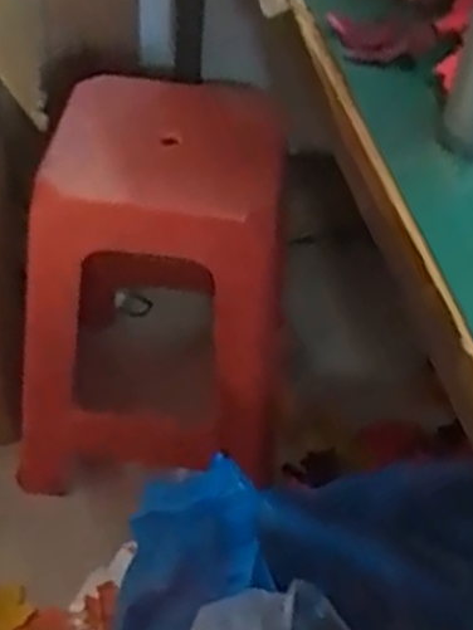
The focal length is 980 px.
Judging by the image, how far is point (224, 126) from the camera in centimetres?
121.8

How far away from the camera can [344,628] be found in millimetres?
907

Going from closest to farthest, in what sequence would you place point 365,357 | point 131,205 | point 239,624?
point 239,624, point 131,205, point 365,357

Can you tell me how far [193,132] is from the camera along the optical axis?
118.3cm

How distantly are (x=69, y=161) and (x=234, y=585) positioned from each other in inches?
20.00

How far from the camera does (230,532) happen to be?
2.972 ft

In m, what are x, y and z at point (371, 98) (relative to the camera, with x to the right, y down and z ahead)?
(0.103, -0.164, 0.778)

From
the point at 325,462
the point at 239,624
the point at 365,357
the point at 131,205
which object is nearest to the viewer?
the point at 239,624

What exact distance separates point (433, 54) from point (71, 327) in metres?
0.623

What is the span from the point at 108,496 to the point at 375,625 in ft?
1.624

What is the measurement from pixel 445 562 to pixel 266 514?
0.786 feet

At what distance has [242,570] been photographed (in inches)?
36.17

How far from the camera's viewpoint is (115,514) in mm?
1316

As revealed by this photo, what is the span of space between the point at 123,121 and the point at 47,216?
14.5 centimetres

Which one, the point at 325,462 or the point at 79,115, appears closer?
the point at 79,115

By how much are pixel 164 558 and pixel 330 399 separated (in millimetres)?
846

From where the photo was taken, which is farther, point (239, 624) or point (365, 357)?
point (365, 357)

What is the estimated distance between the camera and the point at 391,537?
104.0 cm

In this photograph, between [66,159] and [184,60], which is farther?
[184,60]

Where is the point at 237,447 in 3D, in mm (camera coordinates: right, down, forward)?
(1, 178, 1304)

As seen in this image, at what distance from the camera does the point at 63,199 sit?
1.059m

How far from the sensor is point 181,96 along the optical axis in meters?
1.223

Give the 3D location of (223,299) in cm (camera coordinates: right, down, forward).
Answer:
(-1.6, -1.7, 118.2)
